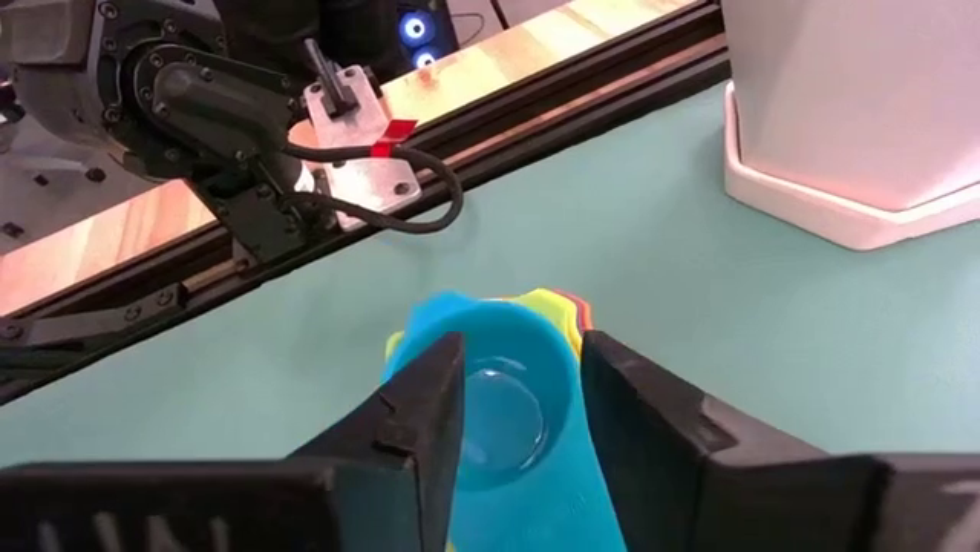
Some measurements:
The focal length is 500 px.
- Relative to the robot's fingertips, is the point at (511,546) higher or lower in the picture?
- Lower
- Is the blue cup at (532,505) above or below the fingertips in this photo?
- Below
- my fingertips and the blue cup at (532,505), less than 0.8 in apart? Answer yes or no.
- No
